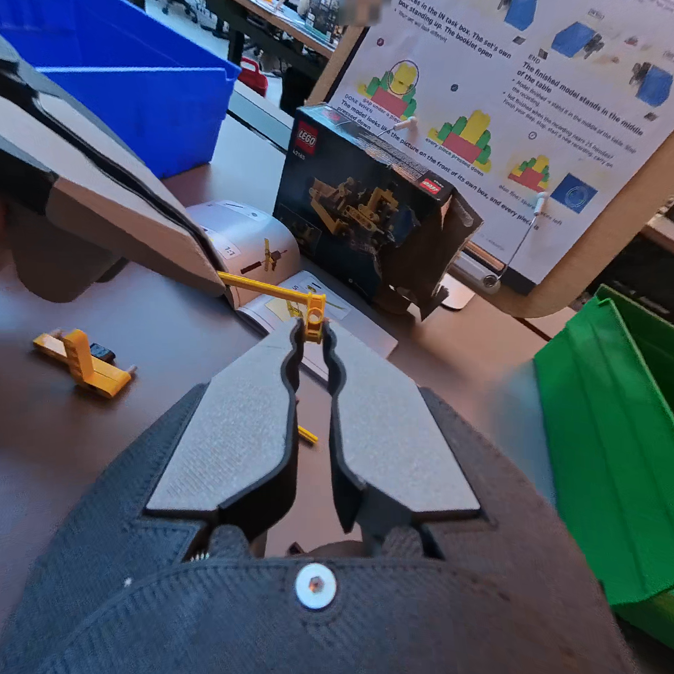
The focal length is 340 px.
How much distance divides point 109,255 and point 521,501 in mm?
151

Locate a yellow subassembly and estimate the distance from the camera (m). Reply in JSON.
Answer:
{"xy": [83, 363], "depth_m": 0.168}

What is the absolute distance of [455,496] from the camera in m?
0.067

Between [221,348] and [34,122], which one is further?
[221,348]

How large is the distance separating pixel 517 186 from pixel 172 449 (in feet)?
1.256

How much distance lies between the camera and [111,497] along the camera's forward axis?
6.1cm

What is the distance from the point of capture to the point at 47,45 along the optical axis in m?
0.366

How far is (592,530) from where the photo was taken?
0.779ft

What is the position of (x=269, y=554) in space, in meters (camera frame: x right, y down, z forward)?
(-0.035, 0.112, 0.166)

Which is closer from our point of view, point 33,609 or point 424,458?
point 33,609

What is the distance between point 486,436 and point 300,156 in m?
0.295

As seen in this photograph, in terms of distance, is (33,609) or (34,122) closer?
(33,609)

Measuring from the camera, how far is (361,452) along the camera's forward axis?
7.5 cm

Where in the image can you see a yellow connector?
(315, 319)

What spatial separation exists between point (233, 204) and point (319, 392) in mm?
207

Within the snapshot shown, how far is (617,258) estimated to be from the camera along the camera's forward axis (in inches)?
66.86

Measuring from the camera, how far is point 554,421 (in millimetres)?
333

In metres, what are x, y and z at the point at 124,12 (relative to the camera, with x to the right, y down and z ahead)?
(-0.230, -0.347, 0.366)

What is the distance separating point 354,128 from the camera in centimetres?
30.0
